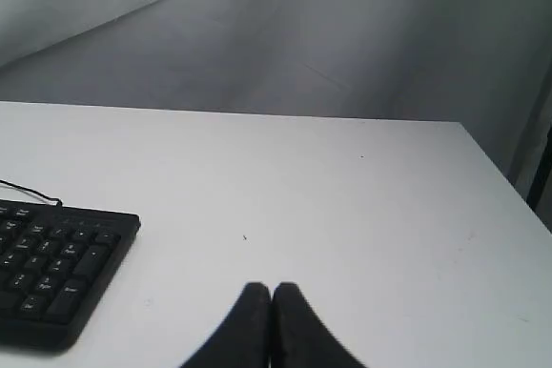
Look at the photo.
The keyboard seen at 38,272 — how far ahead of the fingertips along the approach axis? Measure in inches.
Still 8.2 inches.
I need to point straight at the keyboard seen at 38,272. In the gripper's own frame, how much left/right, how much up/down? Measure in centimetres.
Move the gripper 16.3 centimetres to the left and 8.9 centimetres down.
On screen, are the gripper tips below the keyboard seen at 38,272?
Yes.
